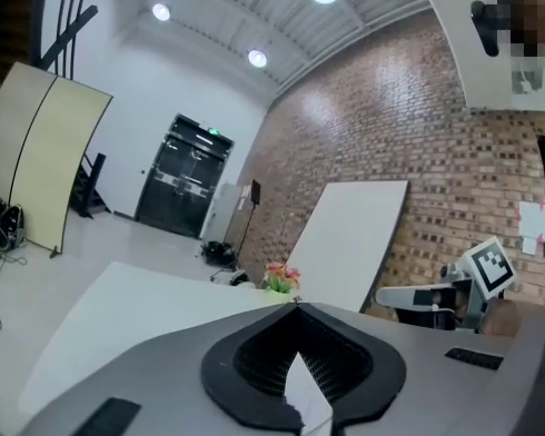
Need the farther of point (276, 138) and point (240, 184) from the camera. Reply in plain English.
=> My answer is point (240, 184).
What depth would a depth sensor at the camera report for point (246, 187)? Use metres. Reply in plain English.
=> That's 4.38 metres.
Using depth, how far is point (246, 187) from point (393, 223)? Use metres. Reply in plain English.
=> Just about 3.80 metres.
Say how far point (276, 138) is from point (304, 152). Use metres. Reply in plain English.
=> It's about 1.57 metres.
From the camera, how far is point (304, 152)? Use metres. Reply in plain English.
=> Depth: 2.58 metres.
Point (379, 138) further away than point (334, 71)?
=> no
